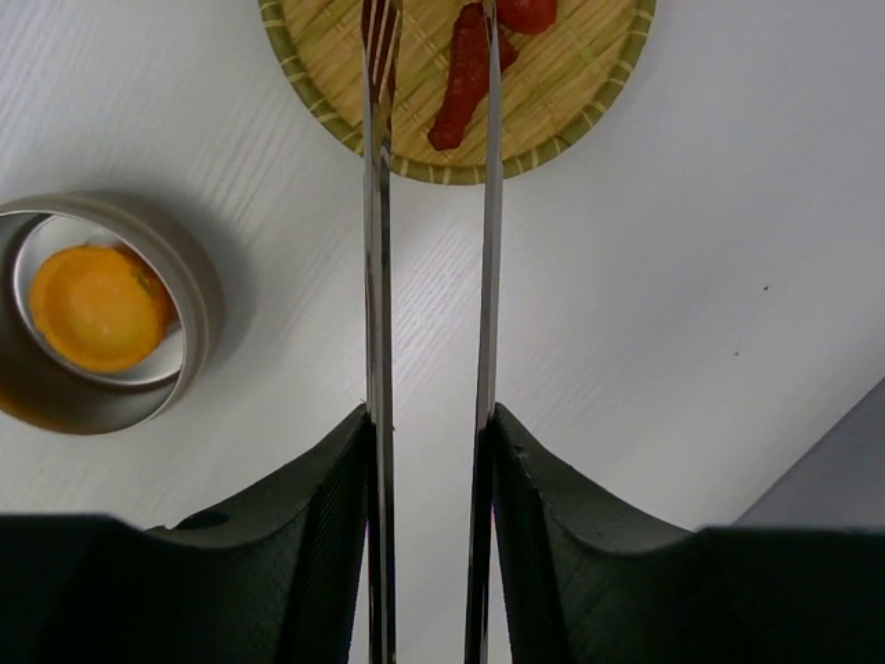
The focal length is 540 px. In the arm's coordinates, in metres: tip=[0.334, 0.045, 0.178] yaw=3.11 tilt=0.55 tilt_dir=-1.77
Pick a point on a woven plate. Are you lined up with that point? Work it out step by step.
Woven plate: at (416, 165)
Going straight down, the gripper lands at: (402, 278)
Offset right in the picture ≈ 0.007 m
Offset up in the picture ≈ 0.060 m
Picture right, in the arm's axes = (cos(yaw), sin(yaw)) = (cos(3.11), sin(3.11)) = (-1.000, 0.032)
Picture up, in the arm's axes = (-sin(yaw), cos(yaw)) = (-0.032, -1.000)
Move = offset right × picture right + offset up × picture up = 0.007 × (-1.000, 0.032) + 0.060 × (-0.032, -1.000) = (-0.009, -0.060) m
New position = tip + move = (0.334, 0.045) + (-0.009, -0.060) = (0.325, -0.015) m
Distance to move = √((-0.009)² + (-0.060)²) = 0.061 m
Lined up (within 0.02 m)? 0.061 ≥ 0.02, so no
